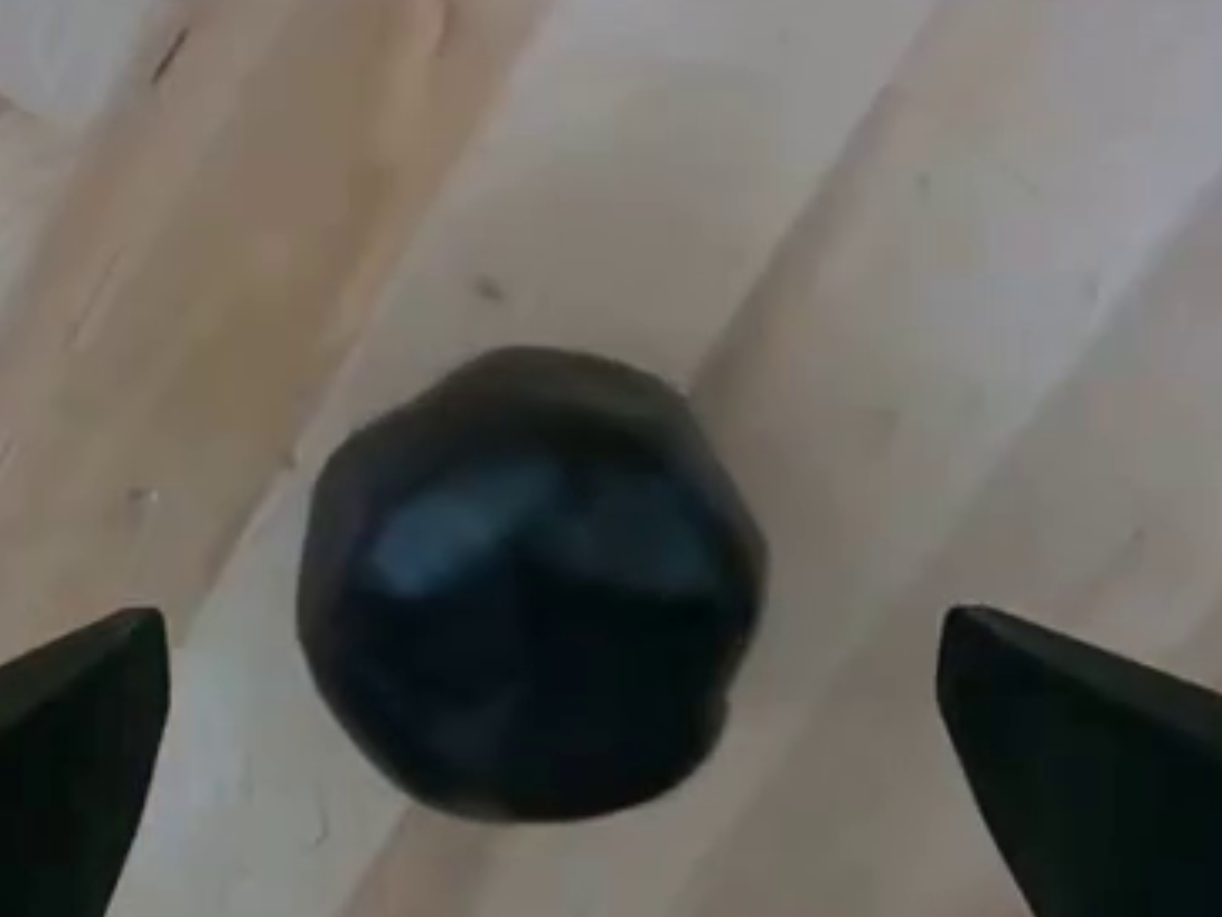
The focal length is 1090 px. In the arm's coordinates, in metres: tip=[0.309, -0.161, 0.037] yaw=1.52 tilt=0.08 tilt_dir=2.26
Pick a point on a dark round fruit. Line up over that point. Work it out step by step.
Dark round fruit: pixel (532, 582)
Going straight down, the gripper lands at: (557, 627)
Error right in the picture ≈ -0.002 m
Error up in the picture ≈ 0.004 m
Picture right, in the arm's axes = (cos(yaw), sin(yaw)) = (cos(1.52), sin(1.52)) = (0.051, 0.999)
Picture up, in the arm's axes = (-sin(yaw), cos(yaw)) = (-0.999, 0.051)
Move = error right * picture right + error up * picture up = -0.002 * (0.051, 0.999) + 0.004 * (-0.999, 0.051) = (-0.004, -0.002) m
Goal = tip + move = (0.309, -0.161) + (-0.004, -0.002) = (0.305, -0.163) m
Distance to move = sqrt((-0.004)^2 + (-0.002)^2) = 0.004 m
Already lined up (within 0.02 m)? 0.004 < 0.02, so yes
